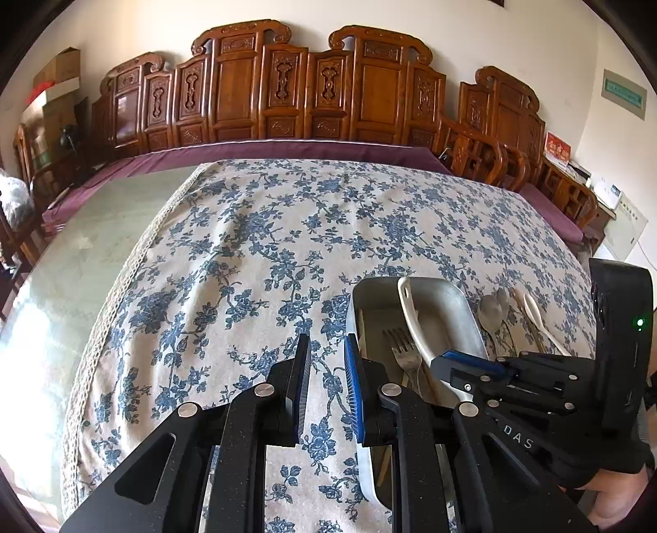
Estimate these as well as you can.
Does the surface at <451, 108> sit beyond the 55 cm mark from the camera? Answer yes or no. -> Yes
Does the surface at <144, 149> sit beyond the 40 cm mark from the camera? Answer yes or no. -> Yes
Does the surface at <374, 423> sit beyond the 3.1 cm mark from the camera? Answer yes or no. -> Yes
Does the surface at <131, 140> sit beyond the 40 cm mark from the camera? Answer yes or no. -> Yes
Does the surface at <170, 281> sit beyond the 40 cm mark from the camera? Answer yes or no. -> No
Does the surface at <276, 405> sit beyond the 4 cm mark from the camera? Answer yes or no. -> Yes
